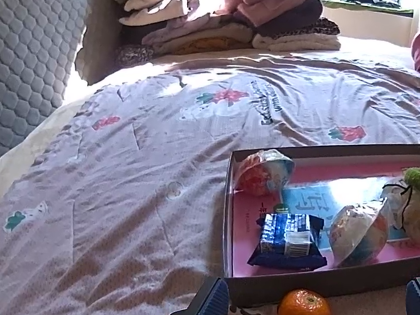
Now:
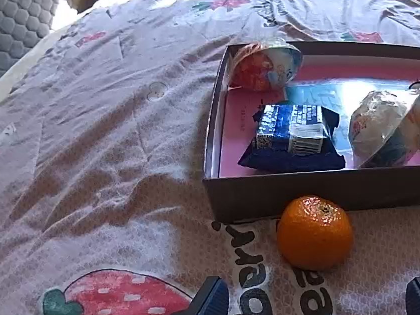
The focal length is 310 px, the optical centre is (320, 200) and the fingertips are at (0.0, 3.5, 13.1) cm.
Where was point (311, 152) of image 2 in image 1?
[301, 255]
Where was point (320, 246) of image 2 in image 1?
out of view
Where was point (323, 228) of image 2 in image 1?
[309, 313]
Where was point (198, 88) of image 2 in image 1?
[209, 188]
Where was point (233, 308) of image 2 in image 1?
out of view
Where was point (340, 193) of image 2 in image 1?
[323, 285]
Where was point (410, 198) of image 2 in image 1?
[377, 284]
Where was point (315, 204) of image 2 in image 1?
[303, 295]
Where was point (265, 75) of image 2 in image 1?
[264, 184]
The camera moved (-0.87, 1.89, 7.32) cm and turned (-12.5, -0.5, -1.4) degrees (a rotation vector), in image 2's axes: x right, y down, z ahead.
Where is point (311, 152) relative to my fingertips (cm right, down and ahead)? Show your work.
In image 1: (301, 255)
Lens distortion: small
With the camera's turn undone = (301, 255) rotated by (12.5, 0.5, 1.4) degrees = (303, 186)
Shift in y = 186 - 152 = 34 px
Pixels from centre = 186 - 200 = -14 px
Depth = (focal length · move down - pixels from centre · move ahead) / shift = (310 · 1.89 - (-14) · 7.32) / 34 = (585.9 - (-102.48)) / 34 = 688.38 / 34 = 20.2 cm
Right of the camera = (x - centre x) · depth / focal length = (311 - 320) · 20.2 / 310 = -0.6 cm
Down from the camera = (y - centre y) · depth / focal length = (152 - 200) · 20.2 / 310 = -3.1 cm
From the fingertips = (right, down, depth) - fingertips = (-0.6, -3.1, 20.2) - (0.0, 3.5, 13.1) = (-0.6, -6.6, 7.1) cm
Would the fingertips close on that exact spot? no
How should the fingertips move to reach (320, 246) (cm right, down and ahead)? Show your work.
In image 1: out of view, so can't triangulate
Depth ≈ 15.4 cm
Right of the camera = (x - centre x) · depth / focal length = (320 - 320) · 15.4 / 310 = 0.0 cm
Down from the camera = (y - centre y) · depth / focal length = (246 - 200) · 15.4 / 310 = 2.3 cm
From the fingertips = (right, down, depth) - fingertips = (0.0, 2.3, 15.4) - (0.0, 3.5, 13.1) = (0.0, -1.2, 2.3) cm
Would the fingertips close on that exact spot? no
